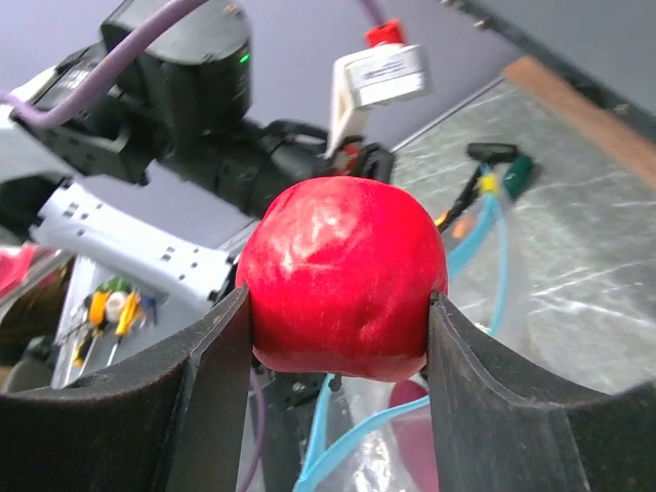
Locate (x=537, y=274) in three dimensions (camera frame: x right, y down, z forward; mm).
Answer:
(229, 31, 470)

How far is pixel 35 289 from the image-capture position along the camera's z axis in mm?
1309

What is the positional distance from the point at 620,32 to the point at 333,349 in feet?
0.79

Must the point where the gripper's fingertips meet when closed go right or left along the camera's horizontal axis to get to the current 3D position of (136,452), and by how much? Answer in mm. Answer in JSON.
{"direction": "left", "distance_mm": 33}

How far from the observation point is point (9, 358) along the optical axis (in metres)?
1.48

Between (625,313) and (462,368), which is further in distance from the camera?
(625,313)

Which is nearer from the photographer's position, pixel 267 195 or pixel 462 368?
pixel 462 368

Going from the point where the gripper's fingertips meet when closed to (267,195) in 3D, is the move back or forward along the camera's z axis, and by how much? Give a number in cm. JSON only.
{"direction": "forward", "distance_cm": 12.3}

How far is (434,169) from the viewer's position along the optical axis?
65.7 cm

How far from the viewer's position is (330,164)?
0.812ft

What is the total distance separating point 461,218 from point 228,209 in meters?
0.43

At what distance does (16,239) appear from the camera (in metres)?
0.47

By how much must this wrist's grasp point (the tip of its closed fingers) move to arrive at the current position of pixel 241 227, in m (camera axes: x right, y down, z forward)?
(-0.164, -0.053, 0.691)

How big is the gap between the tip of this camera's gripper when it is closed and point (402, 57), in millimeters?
144

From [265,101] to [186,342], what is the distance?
0.65 m

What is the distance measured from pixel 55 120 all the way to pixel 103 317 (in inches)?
27.89

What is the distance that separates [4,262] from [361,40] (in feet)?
3.95

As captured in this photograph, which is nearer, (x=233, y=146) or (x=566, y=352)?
(x=233, y=146)

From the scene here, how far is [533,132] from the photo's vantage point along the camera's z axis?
0.59 m

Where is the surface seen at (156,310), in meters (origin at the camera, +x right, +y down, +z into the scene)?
(-0.316, 0.118, 0.847)

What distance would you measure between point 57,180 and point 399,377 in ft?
1.54

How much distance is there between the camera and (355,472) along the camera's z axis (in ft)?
1.50

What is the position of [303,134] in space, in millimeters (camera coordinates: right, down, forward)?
(-14, -67, 270)

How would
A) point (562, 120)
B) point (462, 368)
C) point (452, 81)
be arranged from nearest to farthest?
point (462, 368) < point (562, 120) < point (452, 81)

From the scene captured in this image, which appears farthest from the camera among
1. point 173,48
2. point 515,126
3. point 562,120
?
point 515,126

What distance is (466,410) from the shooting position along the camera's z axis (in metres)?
0.08

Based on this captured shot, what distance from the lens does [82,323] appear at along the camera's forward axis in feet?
3.11
